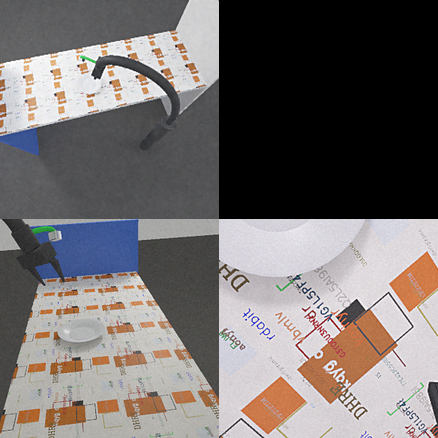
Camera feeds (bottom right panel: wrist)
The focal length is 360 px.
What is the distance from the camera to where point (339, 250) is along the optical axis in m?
0.299

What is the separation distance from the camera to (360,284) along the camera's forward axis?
33.5 centimetres

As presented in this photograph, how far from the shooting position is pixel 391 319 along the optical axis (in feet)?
1.170

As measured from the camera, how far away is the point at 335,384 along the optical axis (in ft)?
1.190

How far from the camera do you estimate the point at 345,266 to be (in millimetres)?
326

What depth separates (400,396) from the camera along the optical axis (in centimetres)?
39.0

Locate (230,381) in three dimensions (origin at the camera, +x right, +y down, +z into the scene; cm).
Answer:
(-8.8, 4.7, 33.2)

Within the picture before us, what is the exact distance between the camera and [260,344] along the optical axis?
32.8cm

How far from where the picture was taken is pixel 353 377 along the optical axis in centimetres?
36.6

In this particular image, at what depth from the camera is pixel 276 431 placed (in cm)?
36.2
